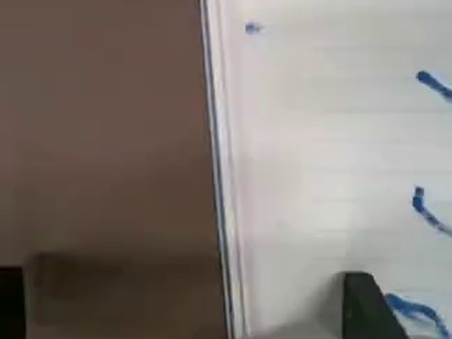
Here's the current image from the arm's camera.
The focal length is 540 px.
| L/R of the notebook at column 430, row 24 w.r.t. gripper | Right. |
